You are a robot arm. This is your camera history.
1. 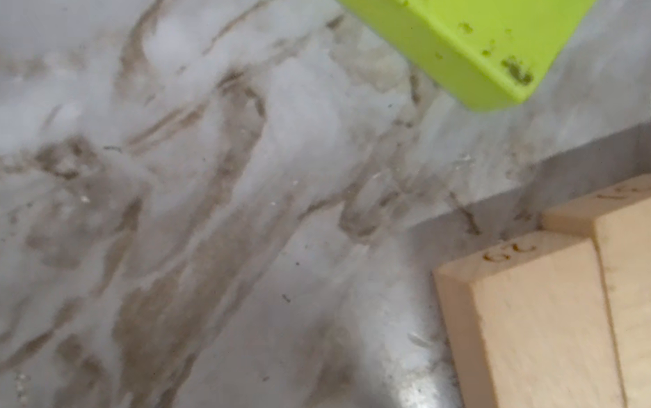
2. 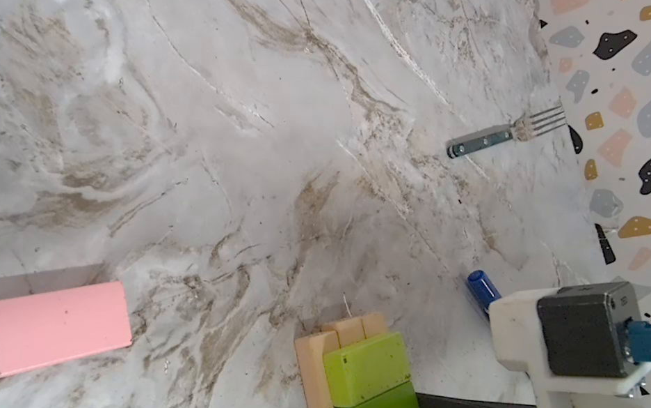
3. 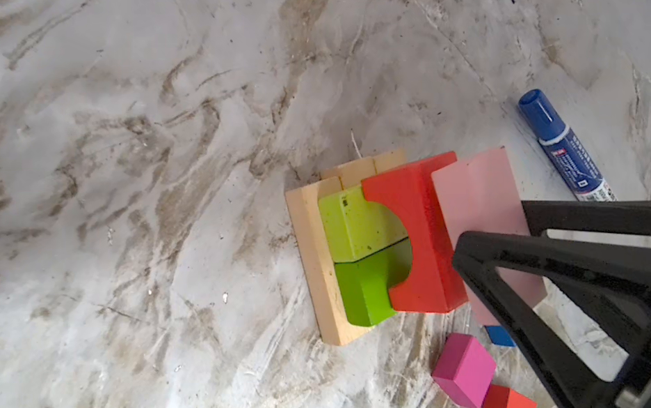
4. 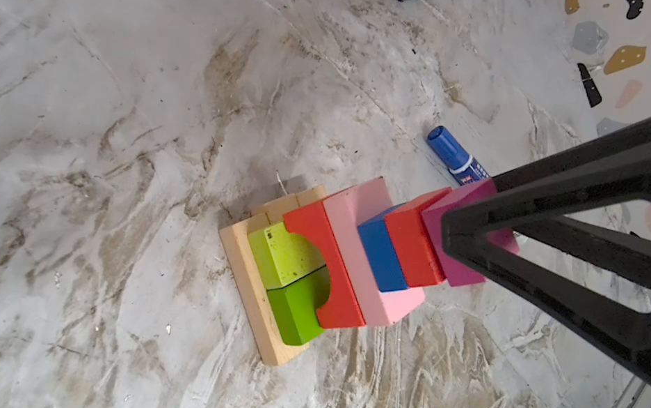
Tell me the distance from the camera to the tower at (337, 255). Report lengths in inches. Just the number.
8.9
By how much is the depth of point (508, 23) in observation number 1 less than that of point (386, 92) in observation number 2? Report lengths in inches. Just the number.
13.5
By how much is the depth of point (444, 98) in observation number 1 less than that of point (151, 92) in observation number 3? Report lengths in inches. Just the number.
3.6
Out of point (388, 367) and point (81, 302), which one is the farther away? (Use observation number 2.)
point (388, 367)
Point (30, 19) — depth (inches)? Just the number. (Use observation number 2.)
8.8
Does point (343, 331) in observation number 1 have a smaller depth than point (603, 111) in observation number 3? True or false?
True
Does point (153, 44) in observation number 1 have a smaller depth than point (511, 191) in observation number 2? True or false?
True
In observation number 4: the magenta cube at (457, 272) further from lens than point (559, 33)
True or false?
False
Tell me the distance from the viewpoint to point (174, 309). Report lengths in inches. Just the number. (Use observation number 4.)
8.9
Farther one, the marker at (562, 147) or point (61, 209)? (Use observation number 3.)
marker at (562, 147)
